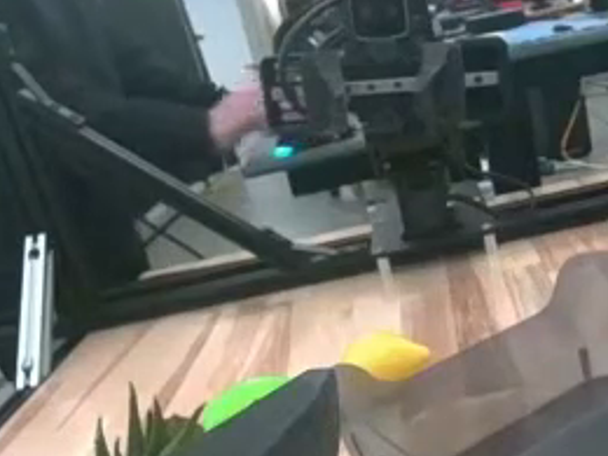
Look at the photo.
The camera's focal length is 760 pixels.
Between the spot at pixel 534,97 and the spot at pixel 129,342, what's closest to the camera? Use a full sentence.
When the spot at pixel 534,97 and the spot at pixel 129,342 are compared by distance to the camera, the closer is the spot at pixel 129,342.
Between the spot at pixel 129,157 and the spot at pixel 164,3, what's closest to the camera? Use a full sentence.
When the spot at pixel 129,157 and the spot at pixel 164,3 are compared by distance to the camera, the closer is the spot at pixel 129,157.
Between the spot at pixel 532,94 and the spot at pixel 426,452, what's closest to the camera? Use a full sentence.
When the spot at pixel 532,94 and the spot at pixel 426,452 are compared by distance to the camera, the closer is the spot at pixel 426,452.
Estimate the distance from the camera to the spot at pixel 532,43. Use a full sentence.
The estimated depth of the spot at pixel 532,43 from the camera is 112.1 cm.
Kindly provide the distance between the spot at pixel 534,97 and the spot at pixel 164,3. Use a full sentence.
The real-world distance between the spot at pixel 534,97 and the spot at pixel 164,3 is approximately 370.5 cm.
